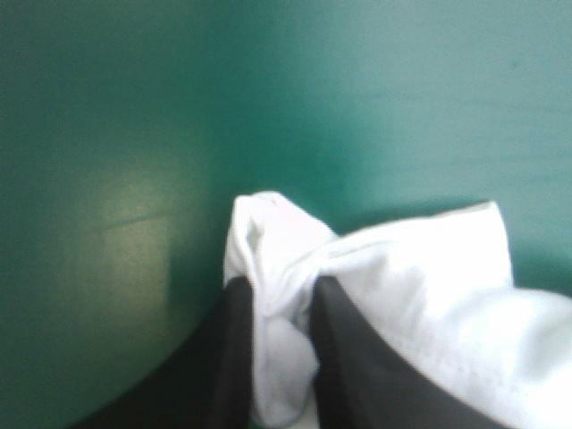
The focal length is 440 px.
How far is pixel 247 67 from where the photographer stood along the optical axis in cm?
12.0

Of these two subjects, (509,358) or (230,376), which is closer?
(230,376)

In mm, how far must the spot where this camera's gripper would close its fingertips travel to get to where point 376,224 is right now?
33

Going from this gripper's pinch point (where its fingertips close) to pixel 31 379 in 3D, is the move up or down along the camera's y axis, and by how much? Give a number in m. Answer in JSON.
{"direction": "down", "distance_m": 0.026}

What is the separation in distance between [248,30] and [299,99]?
23mm

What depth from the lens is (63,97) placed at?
0.415ft

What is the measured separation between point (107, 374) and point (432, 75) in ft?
0.417

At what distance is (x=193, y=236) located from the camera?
0.127 meters

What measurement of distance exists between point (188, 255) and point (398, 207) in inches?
2.40

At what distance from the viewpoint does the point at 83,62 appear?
0.125 m

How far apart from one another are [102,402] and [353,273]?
0.089 m

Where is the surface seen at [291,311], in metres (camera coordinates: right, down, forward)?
(0.002, 0.030, 0.112)

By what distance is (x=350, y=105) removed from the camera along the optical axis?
11.8 cm

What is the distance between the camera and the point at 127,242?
5.09 inches

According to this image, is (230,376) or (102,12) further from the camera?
(102,12)

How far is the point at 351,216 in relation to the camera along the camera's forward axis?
12.2cm

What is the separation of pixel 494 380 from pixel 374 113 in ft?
0.234

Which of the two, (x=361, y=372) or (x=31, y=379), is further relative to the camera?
(x=31, y=379)

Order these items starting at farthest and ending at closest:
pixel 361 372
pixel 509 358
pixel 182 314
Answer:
pixel 182 314
pixel 509 358
pixel 361 372

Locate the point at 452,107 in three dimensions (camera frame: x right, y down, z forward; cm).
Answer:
(4.4, -2.2, 11.5)

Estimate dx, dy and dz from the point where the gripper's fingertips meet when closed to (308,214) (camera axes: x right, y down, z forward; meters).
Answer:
(0.006, -0.025, 0.001)

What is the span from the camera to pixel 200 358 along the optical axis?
0.255 ft

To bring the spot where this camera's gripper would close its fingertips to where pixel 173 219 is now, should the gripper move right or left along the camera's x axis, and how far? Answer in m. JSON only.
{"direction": "left", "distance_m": 0.033}

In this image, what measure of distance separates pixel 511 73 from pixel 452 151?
24 mm

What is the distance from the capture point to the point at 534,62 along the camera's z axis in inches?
4.41

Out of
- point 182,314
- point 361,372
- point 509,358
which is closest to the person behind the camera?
point 361,372

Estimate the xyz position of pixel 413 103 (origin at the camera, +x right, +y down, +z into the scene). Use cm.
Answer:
(3.4, -2.3, 11.6)
